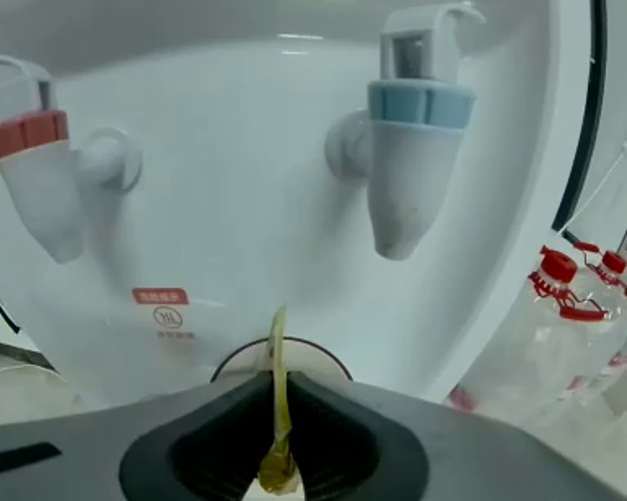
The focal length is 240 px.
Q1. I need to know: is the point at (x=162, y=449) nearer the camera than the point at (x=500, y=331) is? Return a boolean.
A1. true

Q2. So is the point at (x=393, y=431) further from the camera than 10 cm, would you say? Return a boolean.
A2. false

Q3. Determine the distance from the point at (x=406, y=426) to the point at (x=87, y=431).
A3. around 9.5 cm

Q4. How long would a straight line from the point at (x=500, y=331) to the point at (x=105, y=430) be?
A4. around 55.8 cm

